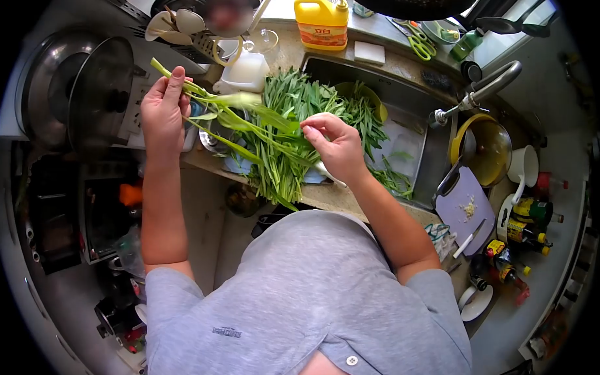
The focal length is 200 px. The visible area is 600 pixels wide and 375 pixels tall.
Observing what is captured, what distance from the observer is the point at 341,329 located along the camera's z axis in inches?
6.69

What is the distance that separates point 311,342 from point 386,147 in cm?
75.7

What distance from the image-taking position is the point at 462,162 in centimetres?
49.9

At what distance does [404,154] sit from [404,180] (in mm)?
107

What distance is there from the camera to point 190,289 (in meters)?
0.260

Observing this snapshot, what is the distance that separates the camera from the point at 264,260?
292 millimetres

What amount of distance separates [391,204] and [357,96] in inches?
20.76

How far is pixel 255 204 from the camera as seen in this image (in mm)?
1219

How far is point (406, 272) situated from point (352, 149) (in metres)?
0.254

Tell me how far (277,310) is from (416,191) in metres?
0.742

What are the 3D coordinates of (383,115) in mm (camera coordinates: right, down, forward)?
(307, -262, 660)

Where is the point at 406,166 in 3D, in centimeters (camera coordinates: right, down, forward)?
(43.1, -8.4, 73.3)

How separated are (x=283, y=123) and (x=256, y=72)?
1.117 feet

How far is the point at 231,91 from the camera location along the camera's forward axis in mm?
577

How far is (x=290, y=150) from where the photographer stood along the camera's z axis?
0.344 meters

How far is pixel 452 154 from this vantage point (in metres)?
0.520

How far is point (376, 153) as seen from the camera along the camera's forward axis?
76.6cm

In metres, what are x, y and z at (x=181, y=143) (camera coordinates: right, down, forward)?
(-0.178, -0.066, 0.258)
